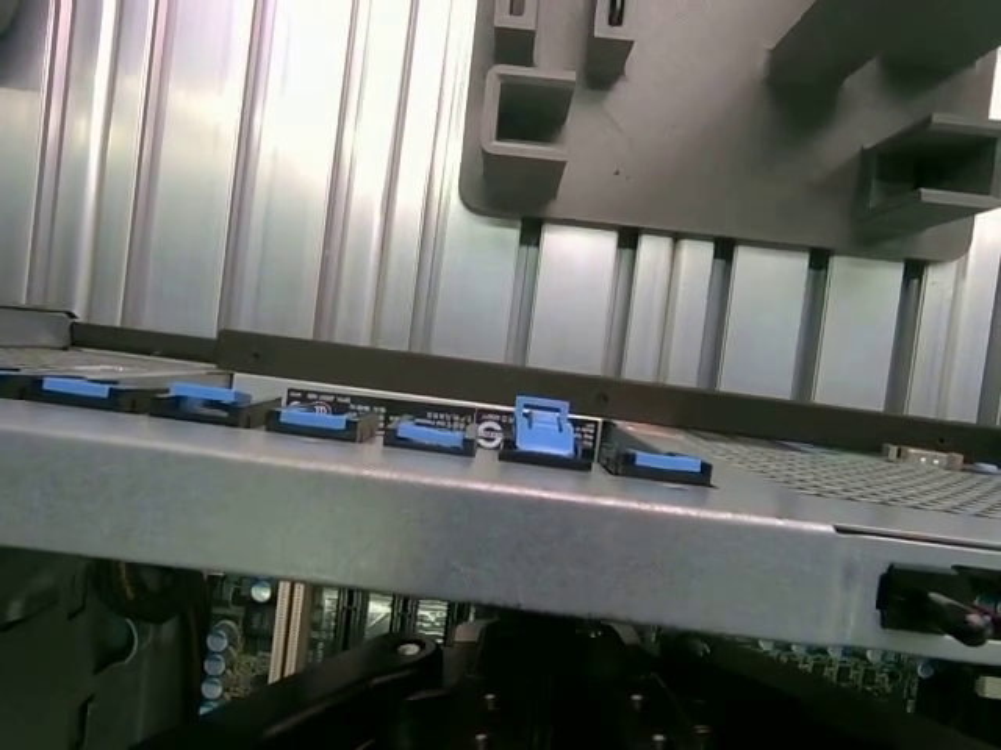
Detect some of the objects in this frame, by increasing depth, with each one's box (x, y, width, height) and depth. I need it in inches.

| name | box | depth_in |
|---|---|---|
| metal server chassis | [0, 402, 1001, 262] | 3.3 |
| black plastic part | [876, 566, 119, 81] | 3.3 |
| black plastic part | [149, 395, 133, 33] | 4.1 |
| black plastic part | [23, 378, 140, 36] | 4.1 |
| black plastic part | [383, 422, 94, 34] | 4.1 |
| blue plastic latch | [41, 377, 70, 21] | 4.1 |
| black plastic part | [497, 438, 96, 34] | 4.1 |
| blue plastic latch | [278, 408, 75, 23] | 4.1 |
| blue plastic latch | [632, 450, 72, 23] | 4.1 |
| blue plastic latch | [396, 420, 69, 28] | 4.2 |
| blue plastic latch | [167, 383, 85, 23] | 4.2 |
| black plastic part | [264, 409, 115, 35] | 4.3 |
| blue plastic latch | [515, 397, 61, 59] | 4.6 |
| black plastic part | [493, 0, 45, 67] | 8.6 |
| black plastic part | [480, 66, 96, 139] | 8.6 |
| black plastic part | [585, 0, 50, 88] | 8.7 |
| black plastic part | [856, 114, 145, 127] | 8.9 |
| black plastic part | [217, 331, 784, 131] | 9.3 |
| gray plastic panel | [460, 0, 535, 259] | 9.6 |

